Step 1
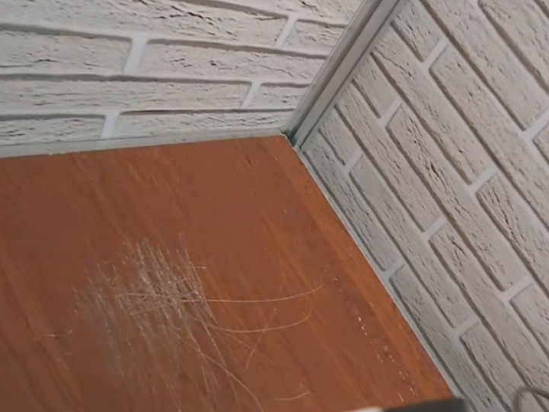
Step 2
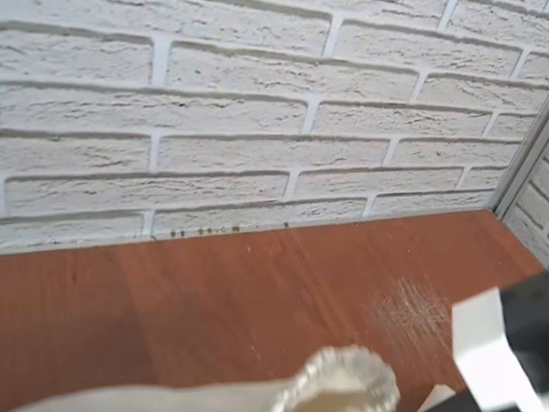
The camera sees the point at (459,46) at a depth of 63.8 cm.
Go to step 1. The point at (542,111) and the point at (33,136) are 52.3 cm apart.
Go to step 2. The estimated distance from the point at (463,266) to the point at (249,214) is 30.8 cm.
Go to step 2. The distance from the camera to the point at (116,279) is 55.6 cm.
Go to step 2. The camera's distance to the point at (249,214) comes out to 67.6 cm.
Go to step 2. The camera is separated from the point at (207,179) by 62.0 cm.
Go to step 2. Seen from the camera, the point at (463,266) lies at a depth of 69.9 cm.
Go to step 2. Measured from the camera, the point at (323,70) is 59.1 cm away.
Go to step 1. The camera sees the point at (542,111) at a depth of 52.5 cm.
